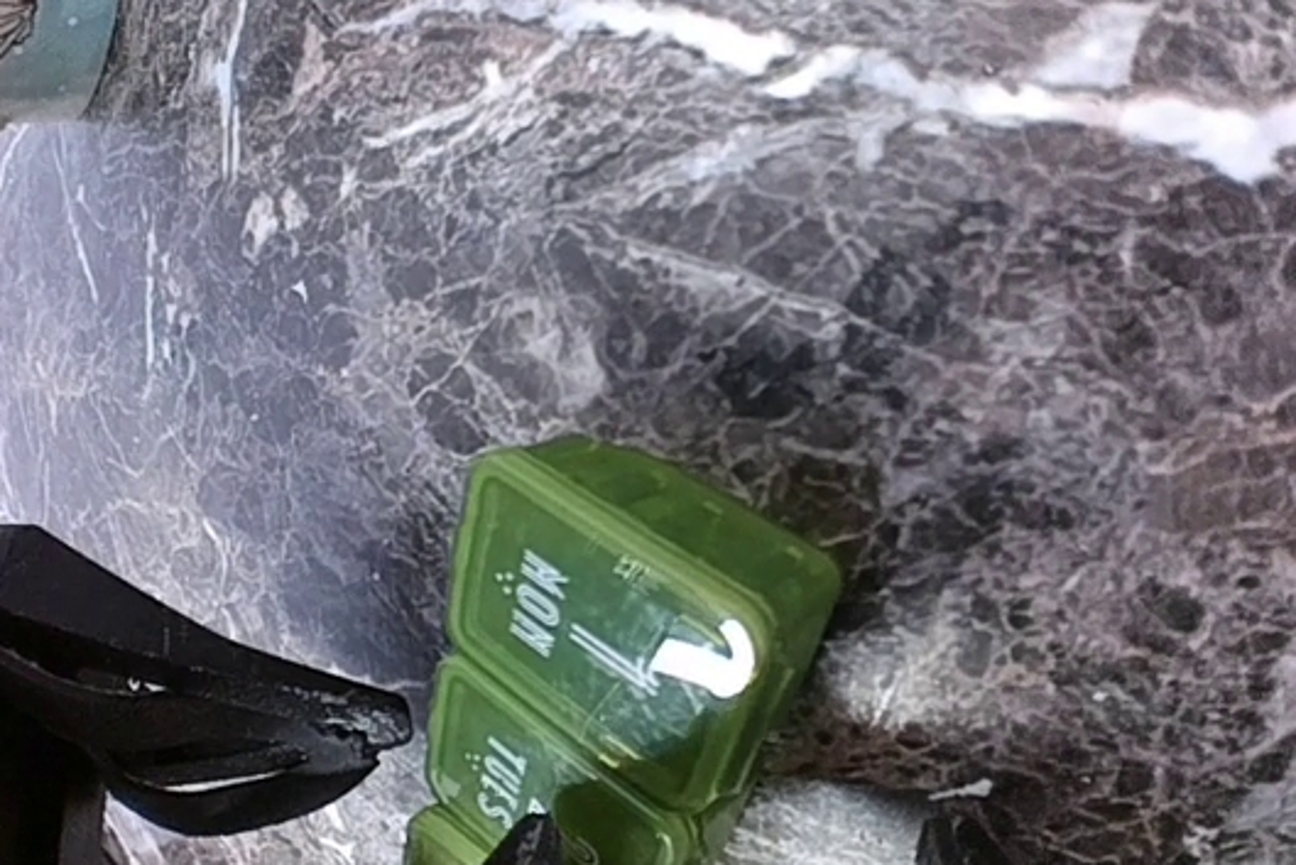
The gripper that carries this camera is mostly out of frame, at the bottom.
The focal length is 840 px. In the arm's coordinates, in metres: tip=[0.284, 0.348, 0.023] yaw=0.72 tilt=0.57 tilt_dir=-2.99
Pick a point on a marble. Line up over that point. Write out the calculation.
Marble: pixel (1052, 216)
Where the gripper would land: (746, 853)
Offset right in the image ≈ 0.029 m
Offset up in the image ≈ 0.074 m
Image right, in the arm's axes = (cos(yaw), sin(yaw)) = (cos(0.72), sin(0.72)) = (0.752, 0.659)
Image up, in the arm's axes = (-sin(yaw), cos(yaw)) = (-0.659, 0.752)
Move = offset right · image right + offset up · image up = 0.029 · (0.752, 0.659) + 0.074 · (-0.659, 0.752) = (-0.027, 0.075) m
Target = tip + move = (0.284, 0.348) + (-0.027, 0.075) = (0.257, 0.423) m
Length of the move = √((-0.027)² + 0.075²) = 0.080 m
Lined up before moving (within 0.02 m)? 0.080 ≥ 0.02, so no
